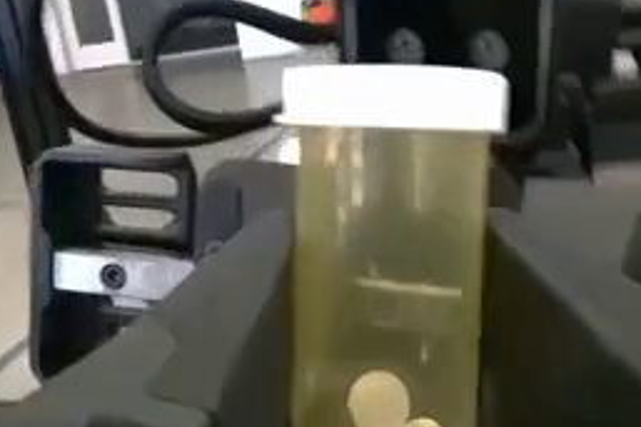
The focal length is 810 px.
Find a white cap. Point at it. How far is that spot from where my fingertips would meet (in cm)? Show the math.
Where the fingertips would meet: at (383, 240), depth ≈ 10.9 cm
White cap: at (360, 96), depth ≈ 9.4 cm
Forward = object depth − fingertip depth = 9.4 − 10.9 = -1.5 cm
Right of the fingertips ≈ -0.4 cm
Down from the fingertips ≈ -1.9 cm
Total distance = √(forward² + right² + down²) = √((-1.5)² + (-0.4)² + (-1.9)²) = 2.5 cm
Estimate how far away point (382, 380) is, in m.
0.093
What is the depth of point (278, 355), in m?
0.084
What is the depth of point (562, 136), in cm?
18.7
